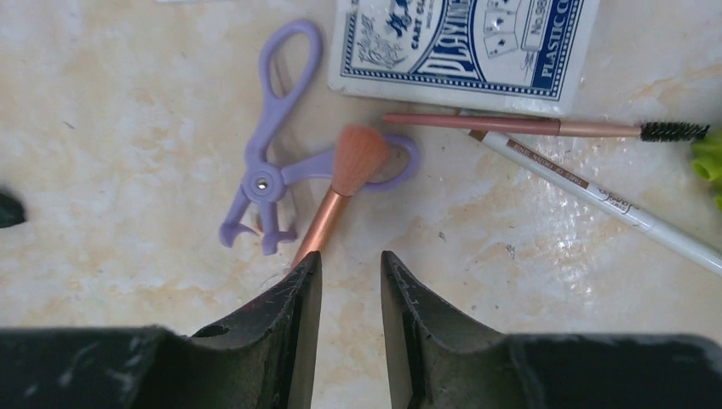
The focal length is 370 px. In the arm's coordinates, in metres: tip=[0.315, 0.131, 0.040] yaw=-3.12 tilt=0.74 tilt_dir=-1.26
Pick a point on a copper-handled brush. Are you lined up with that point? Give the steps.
Copper-handled brush: pixel (339, 194)
Spot straight below the gripper: (366, 241)
Gap right in the picture ≈ -0.007 m
Gap up in the picture ≈ 0.024 m
Picture right, in the arm's axes = (cos(yaw), sin(yaw)) = (cos(-3.12), sin(-3.12)) = (-1.000, -0.022)
Picture up, in the arm's axes = (-sin(yaw), cos(yaw)) = (0.022, -1.000)
Move = gap right · picture right + gap up · picture up = -0.007 · (-1.000, -0.022) + 0.024 · (0.022, -1.000) = (0.008, -0.024) m
Goal = tip + move = (0.315, 0.131) + (0.008, -0.024) = (0.323, 0.107) m
Length of the move = √(0.008² + (-0.024)²) = 0.025 m
Lined up (within 0.02 m)? 0.025 ≥ 0.02, so no
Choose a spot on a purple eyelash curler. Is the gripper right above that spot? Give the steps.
Purple eyelash curler: pixel (262, 185)
Spot straight below the gripper: (366, 241)
Gap right in the picture ≈ -0.042 m
Gap up in the picture ≈ 0.027 m
Picture right, in the arm's axes = (cos(yaw), sin(yaw)) = (cos(-3.12), sin(-3.12)) = (-1.000, -0.022)
Picture up, in the arm's axes = (-sin(yaw), cos(yaw)) = (0.022, -1.000)
Move = gap right · picture right + gap up · picture up = -0.042 · (-1.000, -0.022) + 0.027 · (0.022, -1.000) = (0.043, -0.026) m
Goal = tip + move = (0.315, 0.131) + (0.043, -0.026) = (0.358, 0.105) m
Length of the move = √(0.043² + (-0.026)²) = 0.050 m
Lined up (within 0.02 m)? 0.050 ≥ 0.02, so no
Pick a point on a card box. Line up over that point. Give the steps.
Card box: pixel (461, 43)
Spot straight below the gripper: (366, 241)
Gap right in the picture ≈ 0.039 m
Gap up in the picture ≈ 0.081 m
Picture right, in the arm's axes = (cos(yaw), sin(yaw)) = (cos(-3.12), sin(-3.12)) = (-1.000, -0.022)
Picture up, in the arm's axes = (-sin(yaw), cos(yaw)) = (0.022, -1.000)
Move = gap right · picture right + gap up · picture up = 0.039 · (-1.000, -0.022) + 0.081 · (0.022, -1.000) = (-0.037, -0.082) m
Goal = tip + move = (0.315, 0.131) + (-0.037, -0.082) = (0.278, 0.049) m
Length of the move = √((-0.037)² + (-0.082)²) = 0.090 m
Lined up before moving (within 0.02 m)? 0.090 ≥ 0.02, so no
